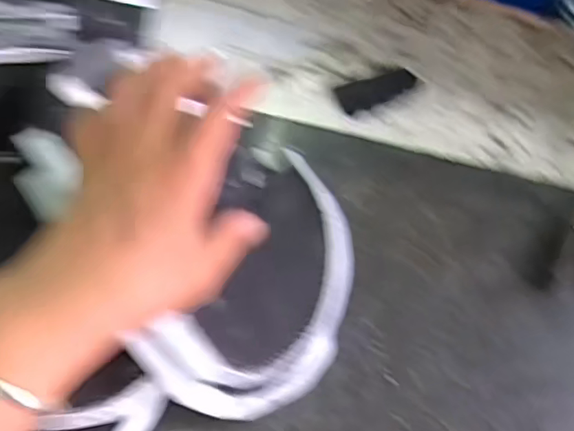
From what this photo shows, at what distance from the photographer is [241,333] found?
1.092 feet

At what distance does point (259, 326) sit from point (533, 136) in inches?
17.67

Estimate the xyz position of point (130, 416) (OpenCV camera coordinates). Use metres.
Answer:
(-0.095, 0.121, 0.316)

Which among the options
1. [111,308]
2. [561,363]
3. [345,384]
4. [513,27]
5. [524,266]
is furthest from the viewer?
[513,27]

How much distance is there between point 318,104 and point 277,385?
12.26 inches

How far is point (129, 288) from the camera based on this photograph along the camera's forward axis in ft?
0.758

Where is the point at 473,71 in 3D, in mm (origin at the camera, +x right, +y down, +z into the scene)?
(223, -172, 625)

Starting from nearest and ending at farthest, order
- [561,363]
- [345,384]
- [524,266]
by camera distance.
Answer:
[345,384]
[561,363]
[524,266]

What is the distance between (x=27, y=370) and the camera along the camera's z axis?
0.206 m

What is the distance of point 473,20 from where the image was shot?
60.2cm

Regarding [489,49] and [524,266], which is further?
[489,49]

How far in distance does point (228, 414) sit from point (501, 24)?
1.682ft

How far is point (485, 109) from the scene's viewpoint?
63.3cm

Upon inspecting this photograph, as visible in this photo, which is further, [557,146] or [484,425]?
[557,146]

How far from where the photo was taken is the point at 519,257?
1.558 feet

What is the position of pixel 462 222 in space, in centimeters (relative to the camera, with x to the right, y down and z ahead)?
(16.3, 0.7, 48.5)

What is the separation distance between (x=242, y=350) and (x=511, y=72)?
0.489 metres

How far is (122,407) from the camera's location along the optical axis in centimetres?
31.4

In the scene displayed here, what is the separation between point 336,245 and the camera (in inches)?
16.18

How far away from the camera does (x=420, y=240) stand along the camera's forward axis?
1.541 ft

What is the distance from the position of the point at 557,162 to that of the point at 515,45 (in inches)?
5.67

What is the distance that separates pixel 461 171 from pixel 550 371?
0.198m

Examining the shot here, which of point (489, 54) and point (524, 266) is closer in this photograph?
point (524, 266)
